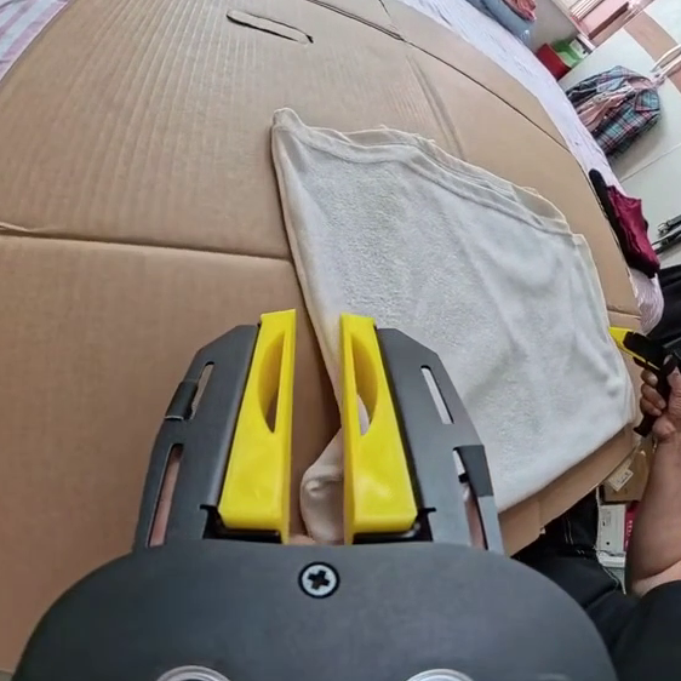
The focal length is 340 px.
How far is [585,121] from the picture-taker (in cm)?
205.4

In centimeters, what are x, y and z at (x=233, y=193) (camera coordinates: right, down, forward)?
(-9.6, -13.2, 27.9)

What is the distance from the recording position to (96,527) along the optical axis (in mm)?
167

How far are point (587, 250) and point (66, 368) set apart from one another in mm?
936

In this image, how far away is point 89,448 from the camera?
0.18 m

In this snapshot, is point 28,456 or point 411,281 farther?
point 411,281

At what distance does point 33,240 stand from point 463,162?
0.55m

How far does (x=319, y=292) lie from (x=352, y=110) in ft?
0.98

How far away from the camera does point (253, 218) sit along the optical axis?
28.3cm

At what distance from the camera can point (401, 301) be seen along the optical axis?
321 mm

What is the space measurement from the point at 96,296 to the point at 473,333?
35.9 centimetres

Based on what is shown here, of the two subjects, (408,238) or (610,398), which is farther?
(610,398)

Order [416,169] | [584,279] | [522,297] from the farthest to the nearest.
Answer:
[584,279] → [522,297] → [416,169]

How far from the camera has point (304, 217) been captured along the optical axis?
0.970ft

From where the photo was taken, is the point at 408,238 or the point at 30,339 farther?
the point at 408,238

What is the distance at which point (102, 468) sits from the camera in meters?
0.18

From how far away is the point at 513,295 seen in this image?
0.43 m

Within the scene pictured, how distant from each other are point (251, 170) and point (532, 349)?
0.41 metres

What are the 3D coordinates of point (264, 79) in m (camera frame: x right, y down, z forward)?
(-0.089, -0.326, 0.342)

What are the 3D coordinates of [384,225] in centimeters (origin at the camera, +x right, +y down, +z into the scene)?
(4.7, -11.7, 33.9)

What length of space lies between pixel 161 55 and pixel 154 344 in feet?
1.16

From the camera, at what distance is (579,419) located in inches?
18.47

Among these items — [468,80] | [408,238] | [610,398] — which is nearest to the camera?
[408,238]
